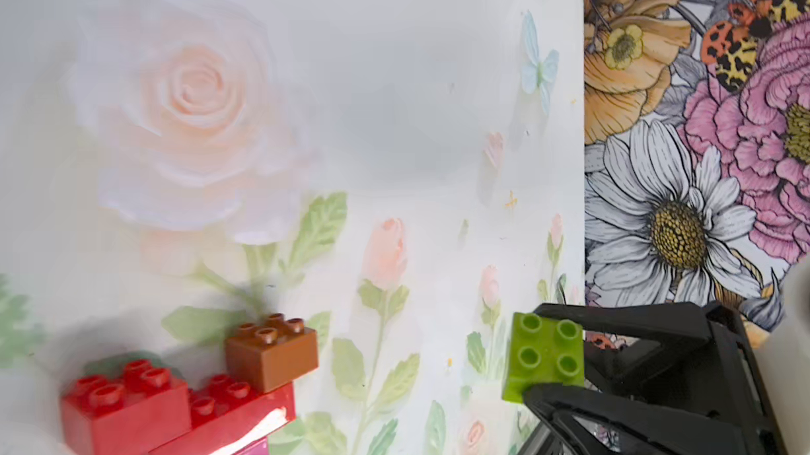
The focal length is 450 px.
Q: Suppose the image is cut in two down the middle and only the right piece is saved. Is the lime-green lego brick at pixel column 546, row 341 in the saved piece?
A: Yes
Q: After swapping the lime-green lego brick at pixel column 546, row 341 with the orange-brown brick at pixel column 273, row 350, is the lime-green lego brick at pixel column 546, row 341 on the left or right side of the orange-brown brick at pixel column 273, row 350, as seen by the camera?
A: Left
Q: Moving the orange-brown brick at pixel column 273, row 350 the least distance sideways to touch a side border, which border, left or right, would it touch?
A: Left
